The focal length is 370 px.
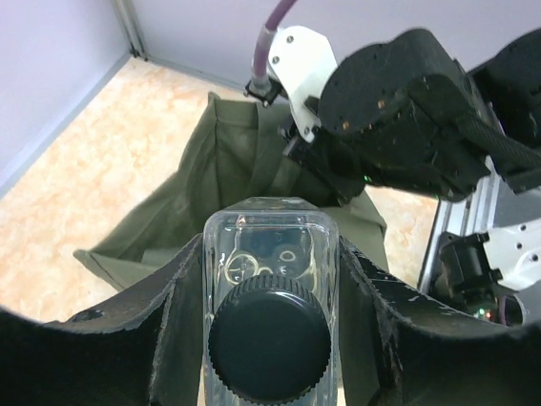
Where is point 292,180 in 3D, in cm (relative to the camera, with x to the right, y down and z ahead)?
(2.6, -2.7, 44.1)

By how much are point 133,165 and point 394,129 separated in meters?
0.583

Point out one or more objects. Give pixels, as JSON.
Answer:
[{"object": "clear dark-capped bottle", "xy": [268, 340]}]

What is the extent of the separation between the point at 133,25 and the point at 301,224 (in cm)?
85.4

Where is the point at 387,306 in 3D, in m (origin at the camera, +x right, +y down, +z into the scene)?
(0.025, 0.022, 0.080)

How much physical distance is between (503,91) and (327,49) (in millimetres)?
115

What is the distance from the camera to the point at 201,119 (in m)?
0.368

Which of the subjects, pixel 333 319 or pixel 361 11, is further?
pixel 361 11

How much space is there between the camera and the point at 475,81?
23.5 cm

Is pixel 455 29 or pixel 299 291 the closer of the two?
pixel 299 291

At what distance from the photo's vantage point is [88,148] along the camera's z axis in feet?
2.302

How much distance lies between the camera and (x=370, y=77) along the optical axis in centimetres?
19.5

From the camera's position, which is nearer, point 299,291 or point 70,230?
point 299,291

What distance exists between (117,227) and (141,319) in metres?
0.244

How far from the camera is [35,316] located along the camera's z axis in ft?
1.808

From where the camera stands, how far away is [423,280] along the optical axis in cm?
57.5

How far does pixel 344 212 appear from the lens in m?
0.381

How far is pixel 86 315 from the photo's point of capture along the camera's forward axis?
76mm
